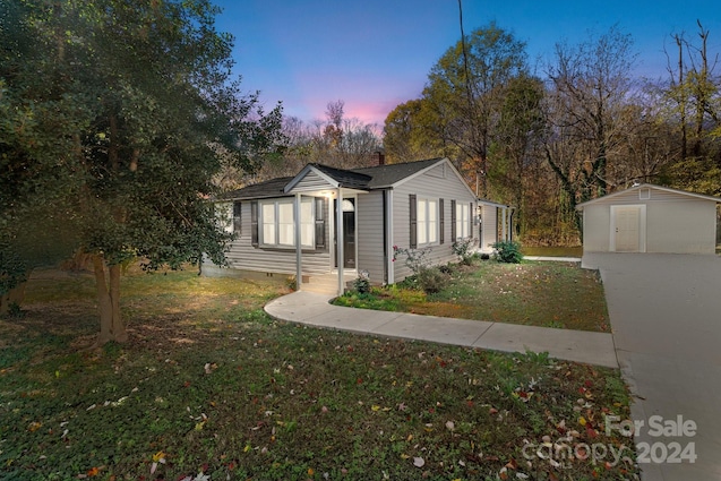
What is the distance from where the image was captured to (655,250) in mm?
15081

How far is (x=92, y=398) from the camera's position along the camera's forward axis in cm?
347

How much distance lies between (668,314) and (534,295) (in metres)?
2.32

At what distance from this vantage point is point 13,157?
310 centimetres

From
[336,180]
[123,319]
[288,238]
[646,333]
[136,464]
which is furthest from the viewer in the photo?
[288,238]

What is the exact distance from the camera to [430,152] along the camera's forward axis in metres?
25.3

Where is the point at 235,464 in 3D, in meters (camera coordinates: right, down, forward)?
(-0.86, 1.54, 2.50)

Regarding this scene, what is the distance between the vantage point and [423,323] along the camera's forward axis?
580cm

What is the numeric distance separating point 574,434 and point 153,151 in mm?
4782

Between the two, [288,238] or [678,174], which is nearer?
[288,238]

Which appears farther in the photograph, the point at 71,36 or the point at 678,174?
the point at 678,174

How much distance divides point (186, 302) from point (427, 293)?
5289mm

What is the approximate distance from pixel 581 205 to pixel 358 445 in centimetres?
1720

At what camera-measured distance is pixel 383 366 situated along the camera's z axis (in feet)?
13.6

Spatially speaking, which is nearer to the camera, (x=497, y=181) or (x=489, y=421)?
(x=489, y=421)

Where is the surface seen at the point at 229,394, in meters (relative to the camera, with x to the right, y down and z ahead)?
(-1.26, 1.48, 3.49)

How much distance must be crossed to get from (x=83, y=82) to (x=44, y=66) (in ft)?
1.06

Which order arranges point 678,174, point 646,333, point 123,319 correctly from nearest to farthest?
point 646,333, point 123,319, point 678,174

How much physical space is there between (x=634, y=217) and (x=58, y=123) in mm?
18774

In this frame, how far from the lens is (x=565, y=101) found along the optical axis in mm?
20109

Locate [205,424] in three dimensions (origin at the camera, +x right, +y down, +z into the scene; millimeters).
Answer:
(-1272, 1512, 2975)

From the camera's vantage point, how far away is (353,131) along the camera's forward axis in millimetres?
28513

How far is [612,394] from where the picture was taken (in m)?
3.30
